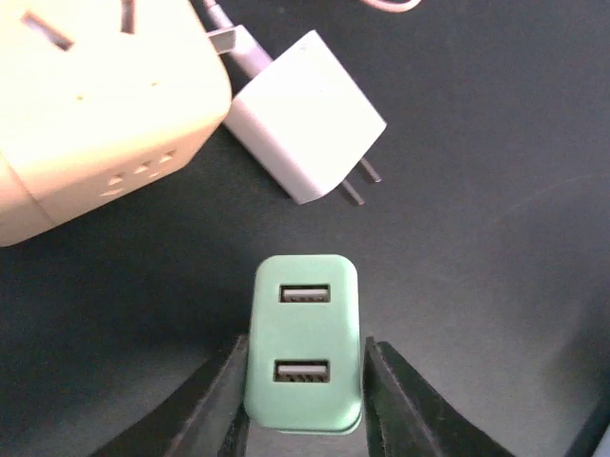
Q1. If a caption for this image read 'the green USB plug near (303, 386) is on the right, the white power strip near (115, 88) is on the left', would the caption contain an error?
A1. No.

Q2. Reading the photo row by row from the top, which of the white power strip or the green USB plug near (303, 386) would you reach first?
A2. The white power strip.

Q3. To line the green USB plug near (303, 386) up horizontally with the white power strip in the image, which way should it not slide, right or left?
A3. Right.

